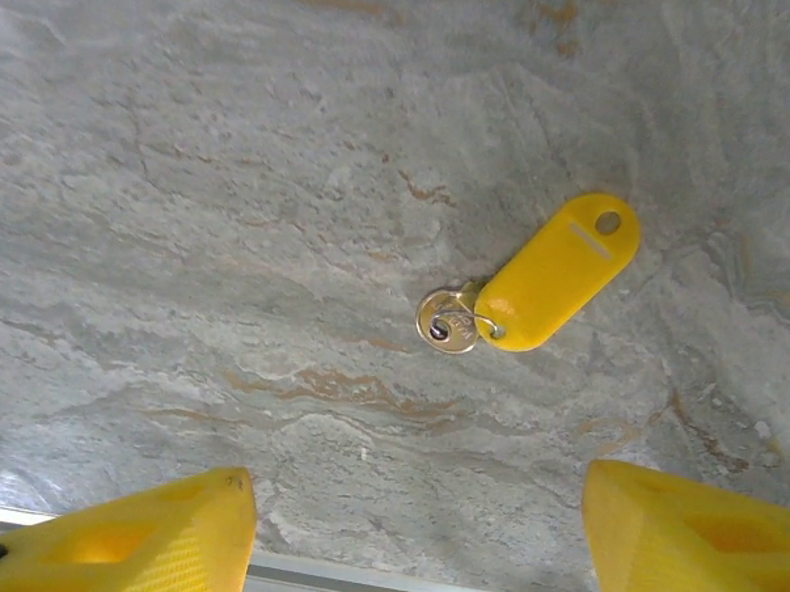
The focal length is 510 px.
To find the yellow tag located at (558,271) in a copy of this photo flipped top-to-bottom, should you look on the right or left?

Right.

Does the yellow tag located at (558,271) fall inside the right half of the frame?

Yes.

